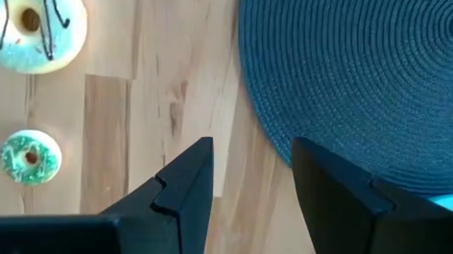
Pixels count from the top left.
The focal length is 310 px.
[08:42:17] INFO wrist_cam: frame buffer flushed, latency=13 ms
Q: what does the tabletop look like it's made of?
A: wood, or a wood-look surface
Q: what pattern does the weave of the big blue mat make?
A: concentric rings
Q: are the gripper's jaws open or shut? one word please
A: open
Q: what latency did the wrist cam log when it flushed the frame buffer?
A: the logged latency was 13 ms.
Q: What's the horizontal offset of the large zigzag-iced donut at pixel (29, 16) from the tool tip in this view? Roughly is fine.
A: 7 inches to the left to line up with the large zigzag-iced donut at pixel (29, 16).
